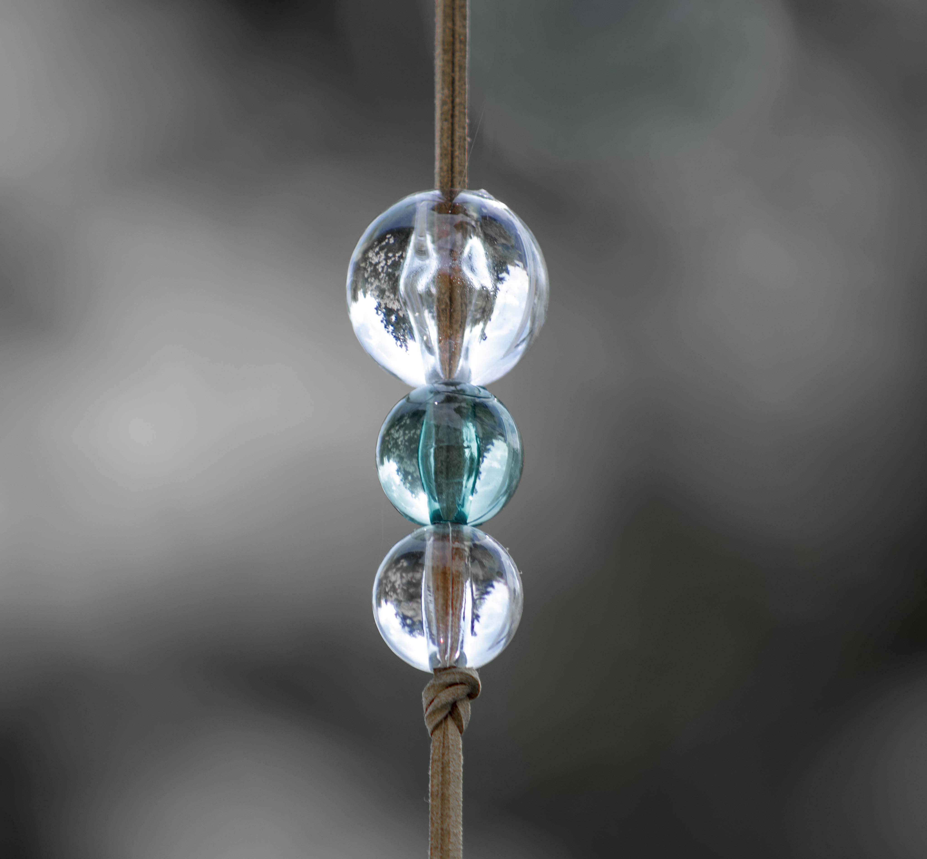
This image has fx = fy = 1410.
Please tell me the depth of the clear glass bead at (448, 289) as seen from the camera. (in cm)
Somewhere near 12.6 cm.
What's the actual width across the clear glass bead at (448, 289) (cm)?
Around 1.8 cm, I'd say.
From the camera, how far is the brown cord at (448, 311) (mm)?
Its depth is about 126 mm.
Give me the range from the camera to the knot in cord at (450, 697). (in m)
It's about 0.123 m away.
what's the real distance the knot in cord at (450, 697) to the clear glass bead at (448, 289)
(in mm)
Looks like 36 mm.
